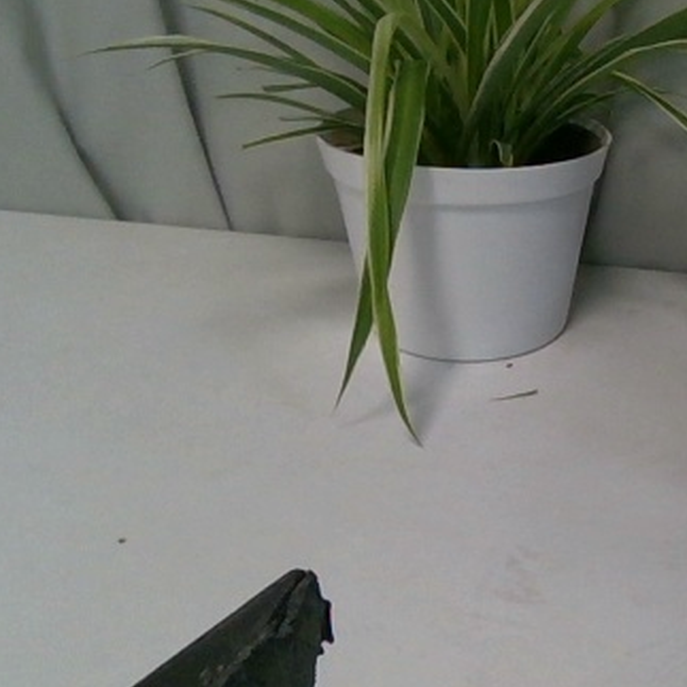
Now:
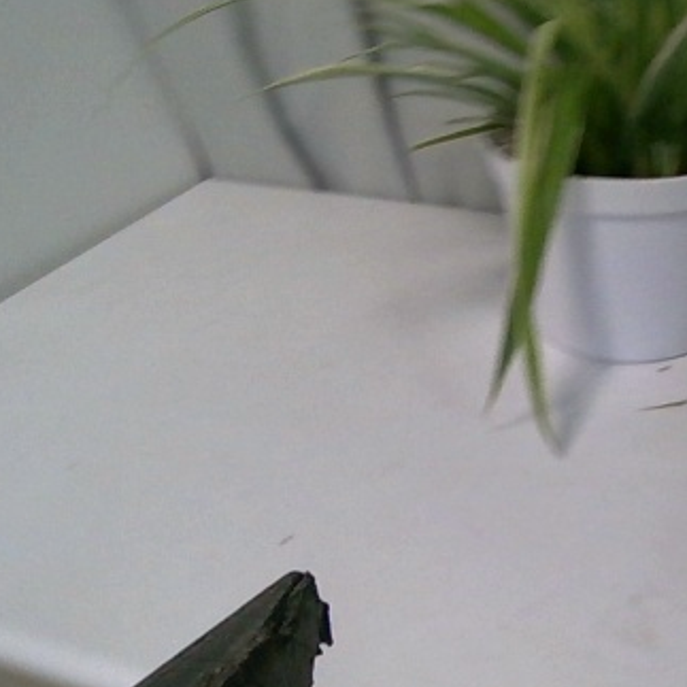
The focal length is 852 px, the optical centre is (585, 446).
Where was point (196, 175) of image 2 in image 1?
out of view
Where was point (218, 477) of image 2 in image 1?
[28, 489]
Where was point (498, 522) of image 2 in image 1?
[359, 506]
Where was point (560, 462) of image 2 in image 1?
[418, 449]
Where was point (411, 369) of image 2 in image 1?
[245, 376]
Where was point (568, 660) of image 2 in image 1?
[452, 622]
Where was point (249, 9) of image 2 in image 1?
[40, 19]
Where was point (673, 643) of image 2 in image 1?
[555, 596]
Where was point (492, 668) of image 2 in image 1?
[372, 639]
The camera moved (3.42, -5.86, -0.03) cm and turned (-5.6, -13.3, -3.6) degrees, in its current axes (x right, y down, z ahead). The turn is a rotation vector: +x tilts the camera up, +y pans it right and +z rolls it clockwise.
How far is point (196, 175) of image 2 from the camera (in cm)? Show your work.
Same point in image 1: out of view, so can't triangulate
Depth ≈ 84.5 cm
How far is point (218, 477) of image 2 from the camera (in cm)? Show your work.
Same point in image 1: (28, 489)
Lens distortion: too large to triangulate
Depth ≈ 50.9 cm
